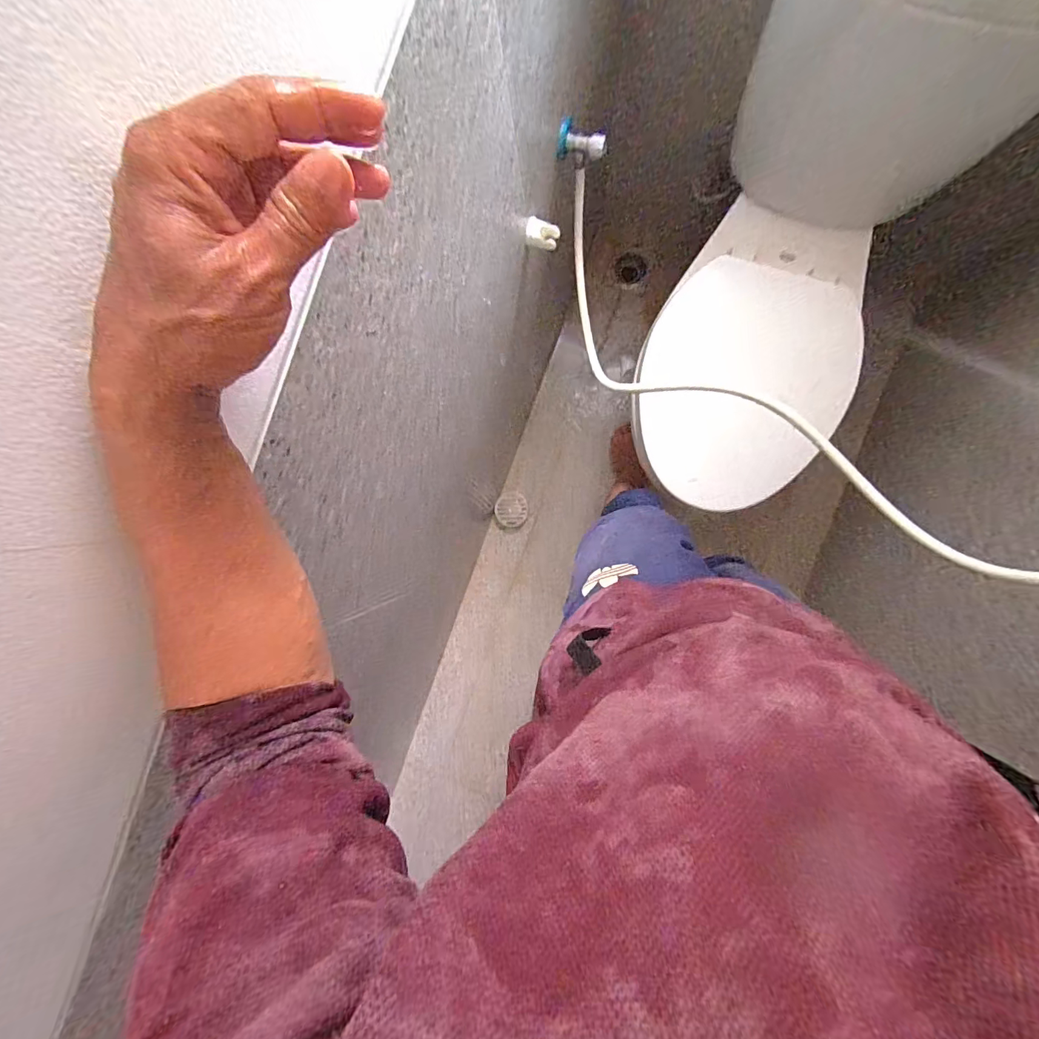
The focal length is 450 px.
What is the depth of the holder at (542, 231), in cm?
65.5
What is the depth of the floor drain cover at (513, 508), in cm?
115.7
